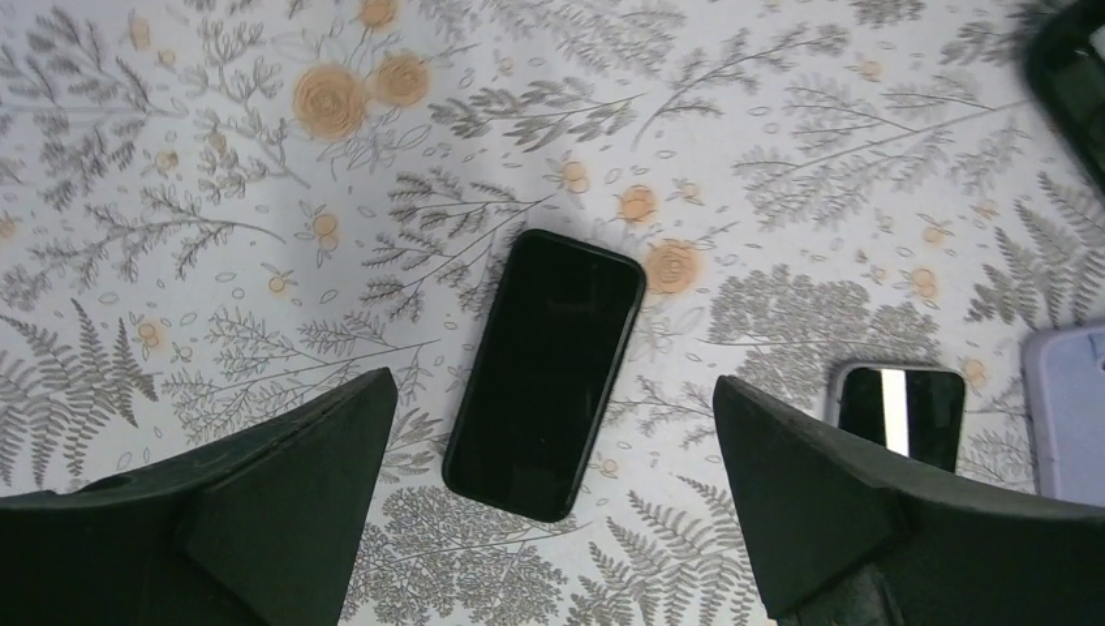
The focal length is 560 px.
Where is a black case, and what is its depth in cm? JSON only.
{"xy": [534, 234], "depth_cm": 29.4}
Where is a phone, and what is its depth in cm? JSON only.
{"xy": [570, 294], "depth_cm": 29.6}
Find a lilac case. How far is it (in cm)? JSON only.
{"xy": [1065, 352], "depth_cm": 30.9}
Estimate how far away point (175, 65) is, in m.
0.297
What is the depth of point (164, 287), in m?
0.306
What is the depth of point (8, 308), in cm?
30.7
